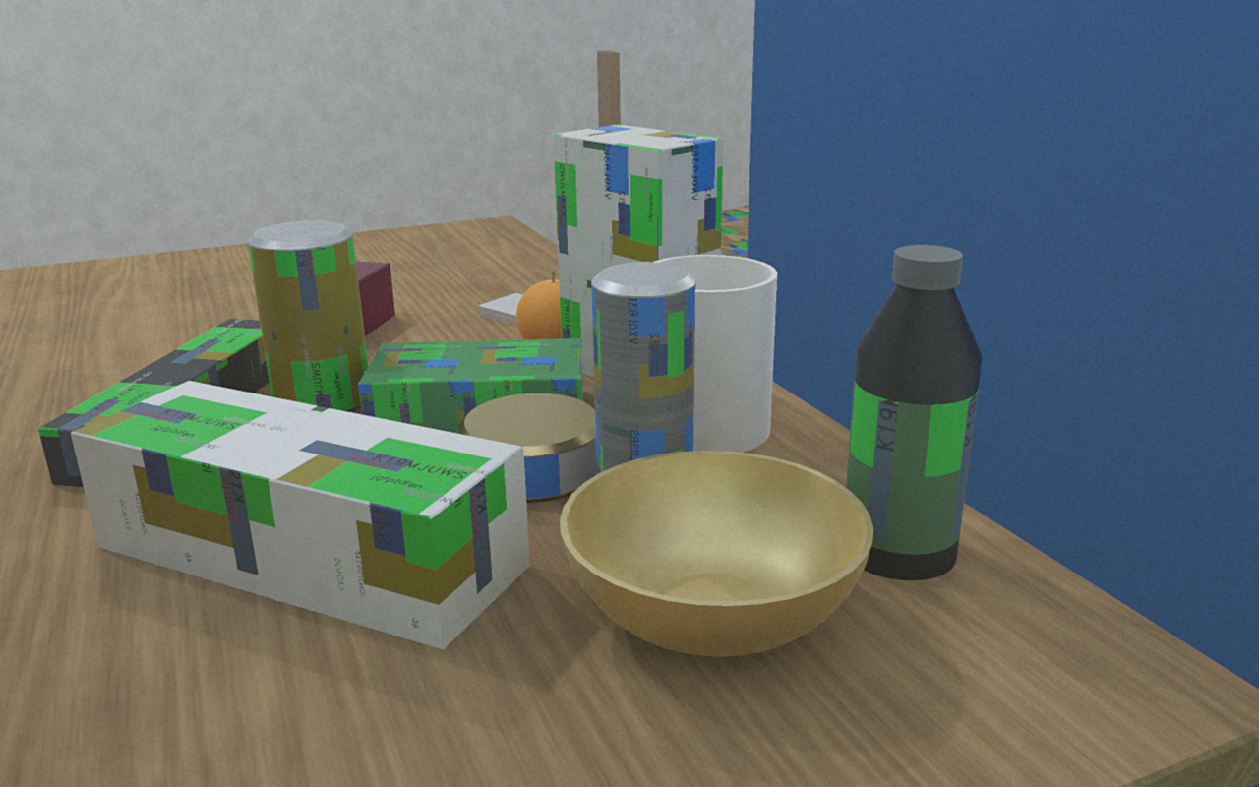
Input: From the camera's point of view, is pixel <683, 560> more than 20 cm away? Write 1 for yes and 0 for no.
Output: 1
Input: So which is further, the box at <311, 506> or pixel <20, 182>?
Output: pixel <20, 182>
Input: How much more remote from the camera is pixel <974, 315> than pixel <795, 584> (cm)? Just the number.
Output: 55.2
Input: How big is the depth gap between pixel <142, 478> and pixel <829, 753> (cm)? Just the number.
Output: 11.0
